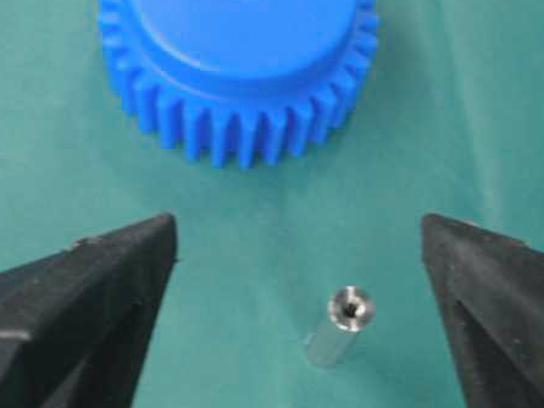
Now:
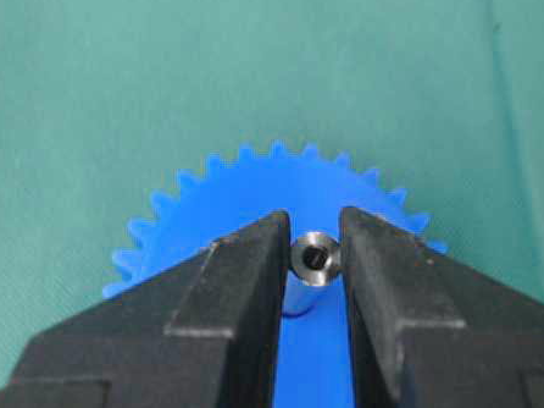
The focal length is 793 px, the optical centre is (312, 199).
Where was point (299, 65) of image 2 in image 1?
out of view
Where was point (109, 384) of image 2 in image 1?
out of view
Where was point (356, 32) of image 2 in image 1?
out of view
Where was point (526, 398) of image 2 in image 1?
on the gripper
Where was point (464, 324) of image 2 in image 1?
on the gripper
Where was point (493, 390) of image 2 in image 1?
on the gripper
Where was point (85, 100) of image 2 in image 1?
out of view
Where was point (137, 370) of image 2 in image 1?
on the gripper
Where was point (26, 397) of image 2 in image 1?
out of view
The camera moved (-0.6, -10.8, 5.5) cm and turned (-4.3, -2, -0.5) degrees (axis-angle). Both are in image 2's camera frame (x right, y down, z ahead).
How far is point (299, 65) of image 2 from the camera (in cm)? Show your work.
Same point in image 1: out of view, so can't triangulate
Depth by eye ≈ 21.9 cm
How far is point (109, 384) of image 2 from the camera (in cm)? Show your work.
Same point in image 1: out of view, so can't triangulate
Depth by eye ≈ 7.9 cm
